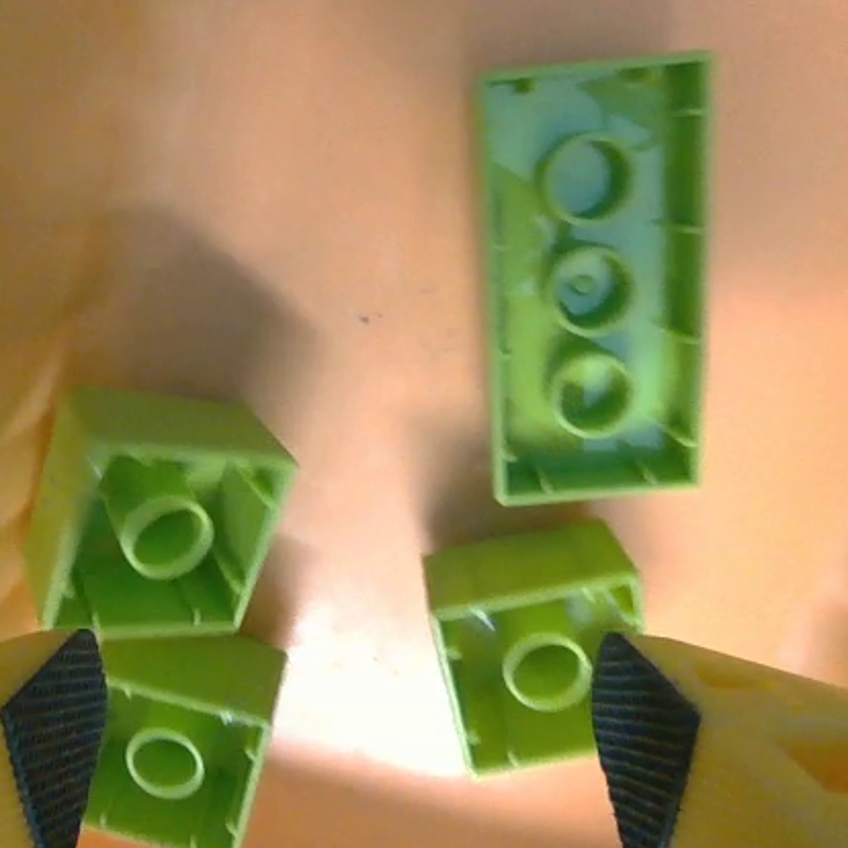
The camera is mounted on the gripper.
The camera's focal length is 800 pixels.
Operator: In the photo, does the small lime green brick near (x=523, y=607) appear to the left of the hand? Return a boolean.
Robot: false
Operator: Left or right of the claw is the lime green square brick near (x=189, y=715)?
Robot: left
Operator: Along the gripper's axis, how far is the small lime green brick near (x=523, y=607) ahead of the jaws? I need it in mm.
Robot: 29 millimeters
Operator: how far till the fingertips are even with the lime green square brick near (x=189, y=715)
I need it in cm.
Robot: 2.5 centimeters
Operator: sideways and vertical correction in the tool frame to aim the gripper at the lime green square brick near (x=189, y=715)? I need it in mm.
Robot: left: 26 millimeters; down: 37 millimeters
